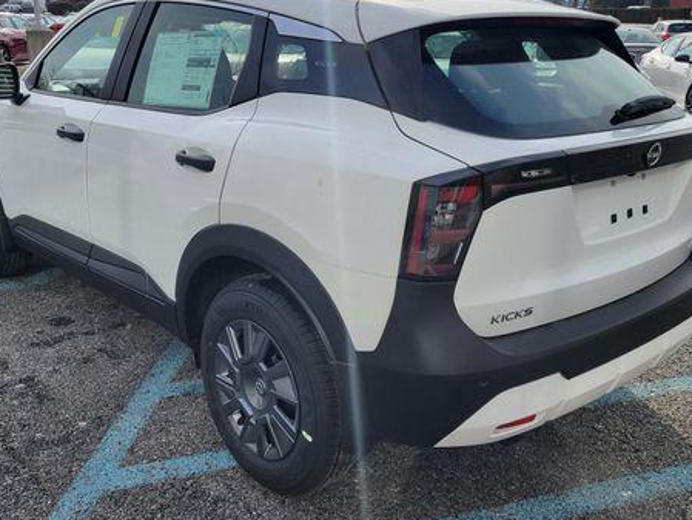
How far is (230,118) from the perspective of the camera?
2.59 metres

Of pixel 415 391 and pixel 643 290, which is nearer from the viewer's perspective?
pixel 415 391

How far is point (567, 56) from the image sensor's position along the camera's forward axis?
272cm

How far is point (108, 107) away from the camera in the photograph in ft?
10.5

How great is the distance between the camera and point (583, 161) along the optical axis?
222 cm

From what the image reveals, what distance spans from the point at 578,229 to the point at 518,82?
529 millimetres

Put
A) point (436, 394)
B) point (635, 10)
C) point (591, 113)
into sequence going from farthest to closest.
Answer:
point (635, 10) → point (591, 113) → point (436, 394)

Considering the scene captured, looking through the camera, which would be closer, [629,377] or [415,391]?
[415,391]

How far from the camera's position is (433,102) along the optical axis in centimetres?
220

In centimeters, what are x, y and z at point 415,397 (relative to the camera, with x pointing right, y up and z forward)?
(19, -38, 212)

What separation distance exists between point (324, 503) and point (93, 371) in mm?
1440

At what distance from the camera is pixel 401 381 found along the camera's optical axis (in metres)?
2.12

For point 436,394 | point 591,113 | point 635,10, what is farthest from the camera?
point 635,10

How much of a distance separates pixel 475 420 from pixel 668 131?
1.21m

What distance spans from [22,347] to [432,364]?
2.48m

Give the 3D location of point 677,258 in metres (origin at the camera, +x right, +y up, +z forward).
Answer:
(1.20, 0.01, 2.78)

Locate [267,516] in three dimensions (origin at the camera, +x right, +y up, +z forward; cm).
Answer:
(-27, -87, 257)

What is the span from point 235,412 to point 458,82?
4.62ft

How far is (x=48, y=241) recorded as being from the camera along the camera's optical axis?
3.79 m

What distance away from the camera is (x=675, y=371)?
12.0 ft

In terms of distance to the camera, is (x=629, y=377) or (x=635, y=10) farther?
(x=635, y=10)

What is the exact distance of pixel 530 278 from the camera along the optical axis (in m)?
2.18

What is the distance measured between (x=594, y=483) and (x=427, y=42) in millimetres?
1683
